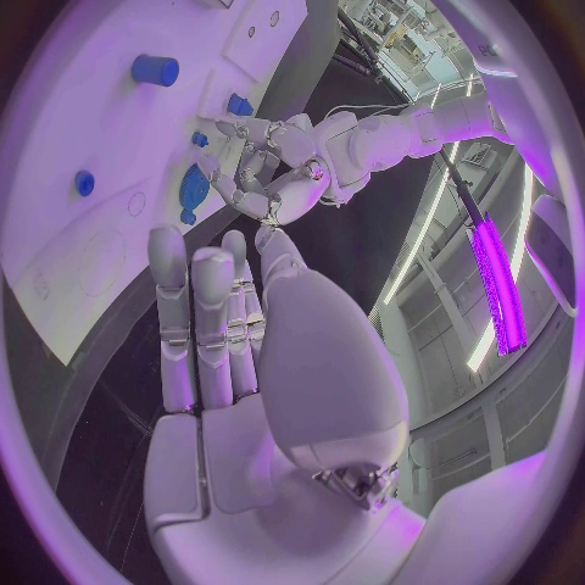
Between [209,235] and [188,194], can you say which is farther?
[209,235]

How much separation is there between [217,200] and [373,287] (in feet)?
3.780

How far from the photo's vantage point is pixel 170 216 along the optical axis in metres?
0.199

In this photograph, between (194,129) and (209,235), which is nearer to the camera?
(194,129)

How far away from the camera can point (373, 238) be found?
0.974 meters

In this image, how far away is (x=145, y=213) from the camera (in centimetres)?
14.7

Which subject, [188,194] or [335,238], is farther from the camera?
[335,238]

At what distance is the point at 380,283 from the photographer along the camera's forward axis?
112.5cm

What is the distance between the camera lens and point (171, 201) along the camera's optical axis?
18.5 cm

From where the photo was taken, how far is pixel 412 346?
1.978 m

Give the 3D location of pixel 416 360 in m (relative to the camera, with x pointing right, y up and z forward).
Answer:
(1.836, -0.777, 1.832)

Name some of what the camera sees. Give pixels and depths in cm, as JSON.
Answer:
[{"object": "blue disc", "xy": [194, 190], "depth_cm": 20.2}]

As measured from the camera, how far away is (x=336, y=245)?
3.279 feet

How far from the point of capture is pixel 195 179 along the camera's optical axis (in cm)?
19.5

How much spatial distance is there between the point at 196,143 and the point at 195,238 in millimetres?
190

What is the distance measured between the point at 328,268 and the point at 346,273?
13.9cm

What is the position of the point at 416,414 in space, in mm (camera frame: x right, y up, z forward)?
(1395, -1063, 1255)

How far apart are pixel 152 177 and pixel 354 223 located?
1.010 m
